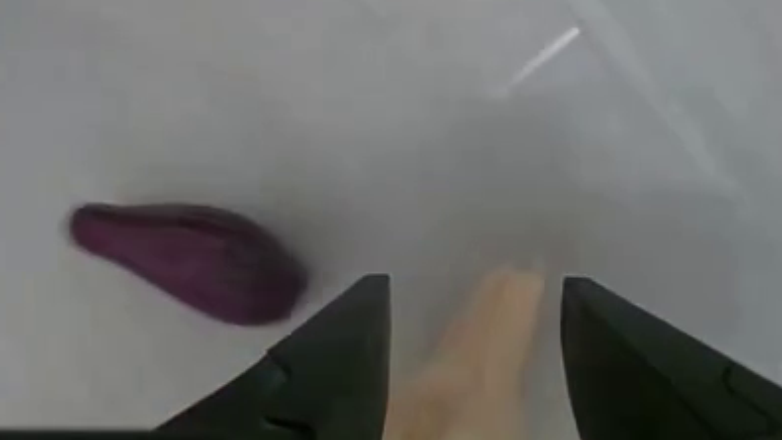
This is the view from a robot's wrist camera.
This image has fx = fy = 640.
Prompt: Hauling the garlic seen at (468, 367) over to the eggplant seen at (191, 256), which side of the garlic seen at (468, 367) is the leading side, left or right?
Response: left

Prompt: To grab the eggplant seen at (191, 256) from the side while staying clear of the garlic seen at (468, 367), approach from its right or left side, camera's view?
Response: left

